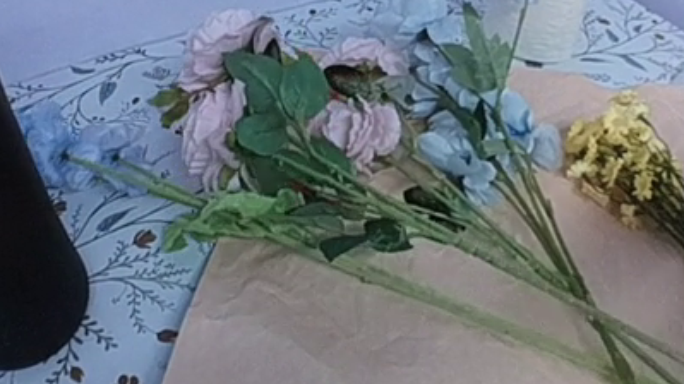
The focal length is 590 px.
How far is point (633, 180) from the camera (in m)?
0.396
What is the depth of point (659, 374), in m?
0.303
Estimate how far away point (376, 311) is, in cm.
32.7
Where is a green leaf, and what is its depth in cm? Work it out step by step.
Location: (261, 134)
Edges: (235, 134), (287, 134)
Size in pixels = 287 - 235 = 52 px
True size ≈ 3.0 cm
Depth = focal length · true size / size in pixels = 590 · 3.0 / 52 = 34.0 cm
